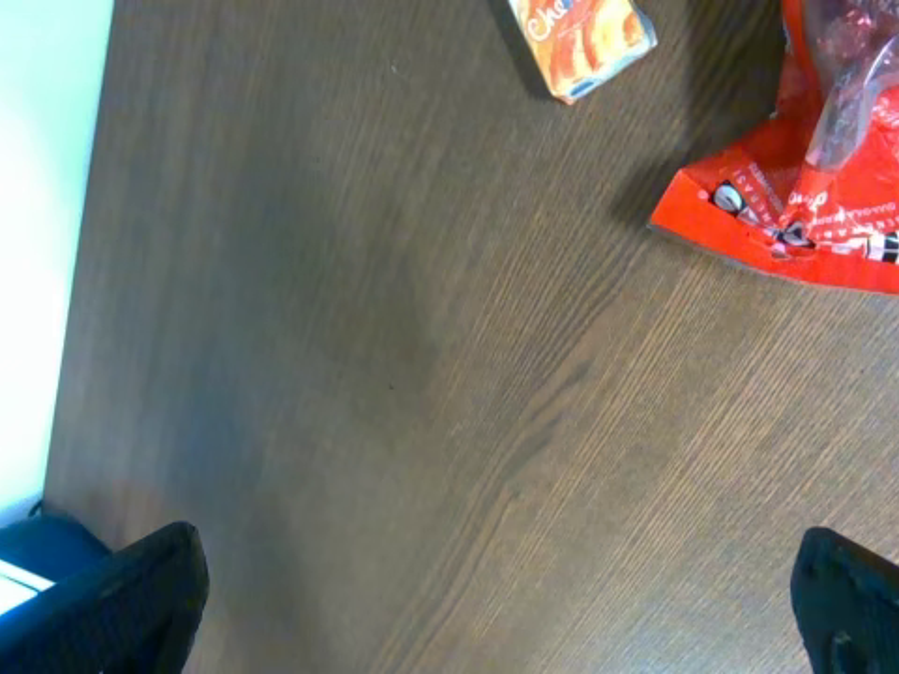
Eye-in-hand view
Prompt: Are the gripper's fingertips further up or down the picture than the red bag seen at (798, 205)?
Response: down

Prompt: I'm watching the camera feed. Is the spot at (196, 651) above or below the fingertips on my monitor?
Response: below

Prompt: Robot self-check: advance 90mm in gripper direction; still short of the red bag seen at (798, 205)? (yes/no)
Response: yes

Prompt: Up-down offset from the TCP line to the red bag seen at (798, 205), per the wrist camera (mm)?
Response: 17 up

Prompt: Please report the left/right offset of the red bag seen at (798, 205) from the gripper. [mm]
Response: 122 to the right

